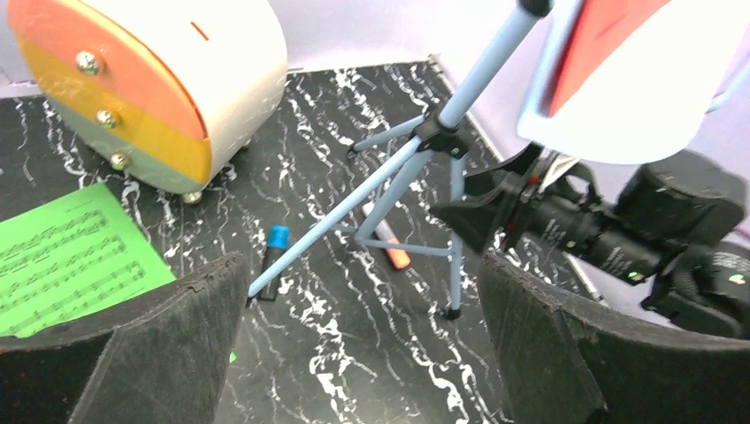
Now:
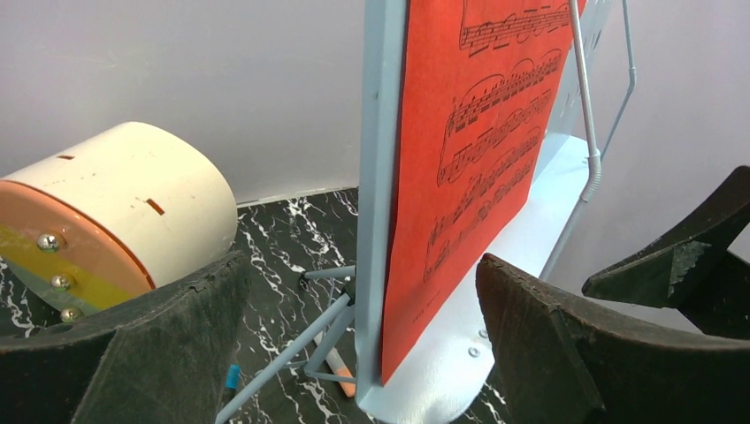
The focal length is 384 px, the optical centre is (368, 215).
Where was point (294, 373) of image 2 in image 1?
[344, 241]
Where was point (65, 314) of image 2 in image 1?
[115, 159]
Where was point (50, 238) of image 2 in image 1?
[89, 58]
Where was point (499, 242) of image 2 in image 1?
[665, 16]
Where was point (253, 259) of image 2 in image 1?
[299, 128]
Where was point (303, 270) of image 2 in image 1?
[353, 142]
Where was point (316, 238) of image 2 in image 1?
[365, 112]
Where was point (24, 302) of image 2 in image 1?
[74, 150]
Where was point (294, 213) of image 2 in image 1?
[342, 84]
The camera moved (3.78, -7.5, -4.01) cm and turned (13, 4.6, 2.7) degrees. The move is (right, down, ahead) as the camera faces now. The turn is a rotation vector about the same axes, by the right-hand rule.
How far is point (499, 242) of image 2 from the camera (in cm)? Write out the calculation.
Match in image 1: (665, 16)
Lens distortion: small
Without the rotation = (665, 16) rotated by (-13, -4.6, -2.7) degrees = (590, 113)
Parallax in y = 113 - 242 = -129 px
Pixels from centre = 113 - 215 = -102 px
Depth = (focal length * move down - pixels from centre * move ahead) / parallax = (384 * (-7.5) - (-102) * (-4.01)) / (-129) = (-2880 - 409.02) / (-129) = -3289.02 / (-129) = 25.5 cm
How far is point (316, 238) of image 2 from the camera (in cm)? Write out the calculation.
Match in image 1: (365, 112)
Lens distortion: small
Without the rotation = (365, 112) rotated by (-13, -4.6, -2.7) degrees = (332, 202)
Parallax in y = 202 - 238 = -36 px
Pixels from centre = 202 - 215 = -13 px
Depth = (focal length * move down - pixels from centre * move ahead) / parallax = (384 * (-7.5) - (-13) * (-4.01)) / (-36) = (-2880 - 52.13) / (-36) = -2932.13 / (-36) = 81.4 cm
